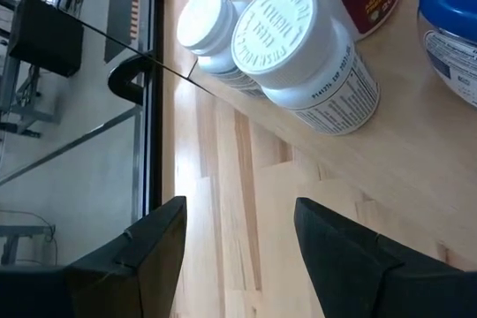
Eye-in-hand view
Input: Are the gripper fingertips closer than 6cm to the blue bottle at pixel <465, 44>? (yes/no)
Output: No
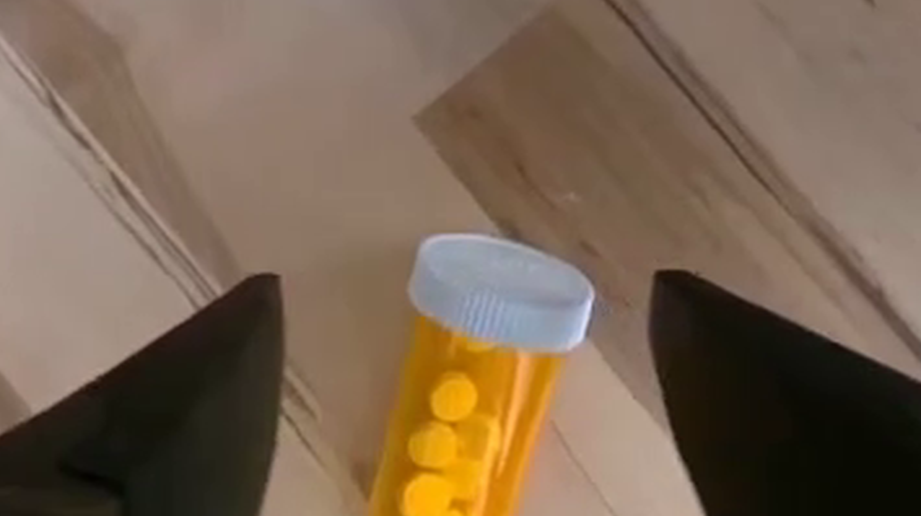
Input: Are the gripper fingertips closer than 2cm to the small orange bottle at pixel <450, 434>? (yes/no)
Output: No
